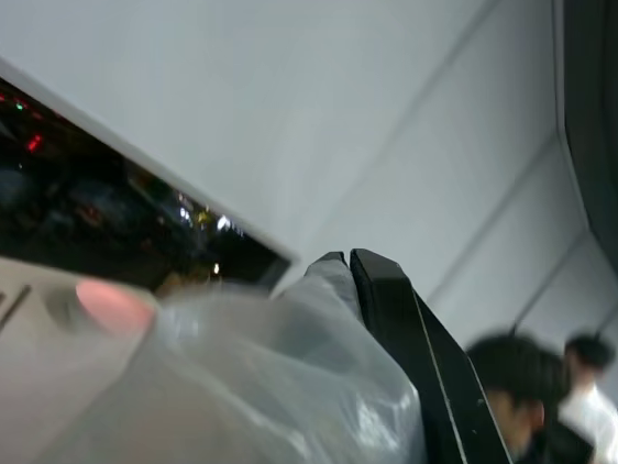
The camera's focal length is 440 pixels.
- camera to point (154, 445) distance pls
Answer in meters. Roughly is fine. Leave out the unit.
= 0.07
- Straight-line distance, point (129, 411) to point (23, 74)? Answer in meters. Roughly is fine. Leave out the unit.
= 0.88
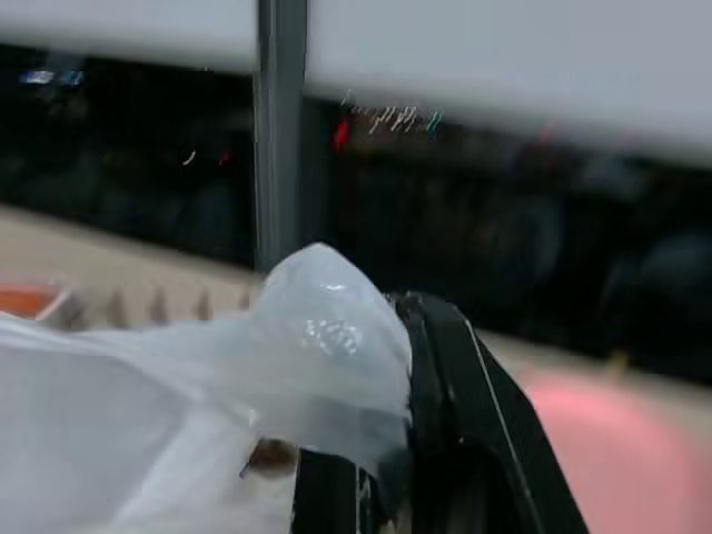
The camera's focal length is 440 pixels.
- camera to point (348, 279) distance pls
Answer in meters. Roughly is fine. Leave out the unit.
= 0.08
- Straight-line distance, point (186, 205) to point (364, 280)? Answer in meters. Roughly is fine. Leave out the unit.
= 0.93
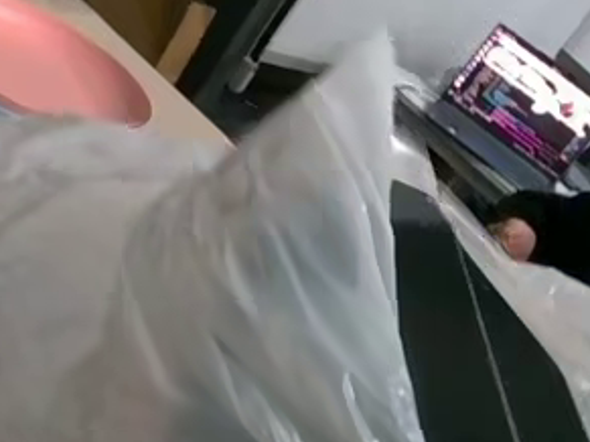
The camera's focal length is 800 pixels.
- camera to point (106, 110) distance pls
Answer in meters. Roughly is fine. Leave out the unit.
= 0.61
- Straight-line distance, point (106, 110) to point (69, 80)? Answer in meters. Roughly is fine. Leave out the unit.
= 0.04
